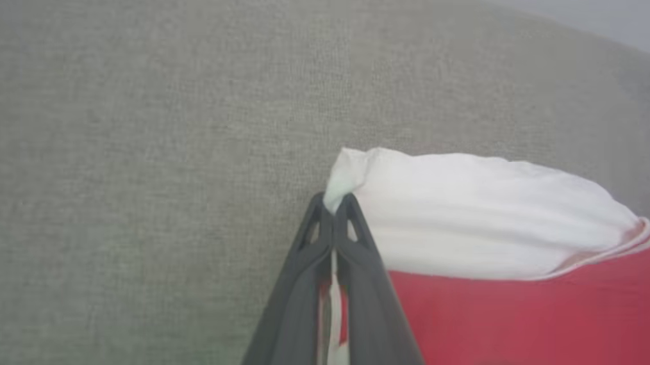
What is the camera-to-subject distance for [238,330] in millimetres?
149

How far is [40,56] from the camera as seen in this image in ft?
0.618

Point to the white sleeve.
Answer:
(485, 213)

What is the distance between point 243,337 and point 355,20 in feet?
0.783

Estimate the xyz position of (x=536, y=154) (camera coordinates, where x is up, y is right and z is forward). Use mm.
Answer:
(22, 160, 224)

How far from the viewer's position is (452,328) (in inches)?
6.57

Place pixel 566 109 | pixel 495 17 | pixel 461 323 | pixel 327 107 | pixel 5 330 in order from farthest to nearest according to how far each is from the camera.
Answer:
pixel 495 17
pixel 566 109
pixel 327 107
pixel 461 323
pixel 5 330

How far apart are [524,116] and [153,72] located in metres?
0.268

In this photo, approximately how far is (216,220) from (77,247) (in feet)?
0.202

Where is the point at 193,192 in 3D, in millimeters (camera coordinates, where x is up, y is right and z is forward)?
(-5, -68, 169)

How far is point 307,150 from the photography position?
19.1cm

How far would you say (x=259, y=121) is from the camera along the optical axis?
0.193 metres

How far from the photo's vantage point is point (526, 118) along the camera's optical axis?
0.784 ft

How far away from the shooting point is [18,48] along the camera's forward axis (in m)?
0.189

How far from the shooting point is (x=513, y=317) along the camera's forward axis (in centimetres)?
17.6

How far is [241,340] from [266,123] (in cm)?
11.8

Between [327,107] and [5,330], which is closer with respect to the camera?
[5,330]

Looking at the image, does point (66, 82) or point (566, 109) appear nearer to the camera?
point (66, 82)
